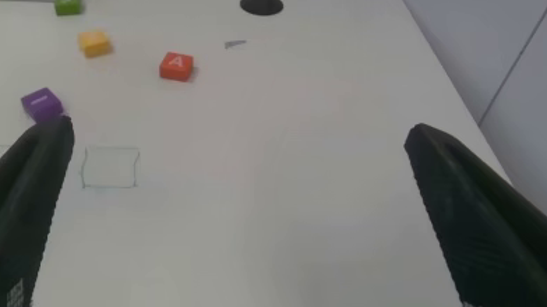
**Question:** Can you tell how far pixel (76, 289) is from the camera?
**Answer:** 31.0 centimeters.

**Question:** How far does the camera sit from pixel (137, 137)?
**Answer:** 42.2 centimeters.

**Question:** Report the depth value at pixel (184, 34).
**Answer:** 55.4 centimeters.

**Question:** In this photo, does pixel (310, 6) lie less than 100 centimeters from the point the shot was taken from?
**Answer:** Yes.

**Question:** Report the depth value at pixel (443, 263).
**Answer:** 37.1 centimeters.

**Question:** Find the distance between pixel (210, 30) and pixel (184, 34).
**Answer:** 3.3 centimeters.

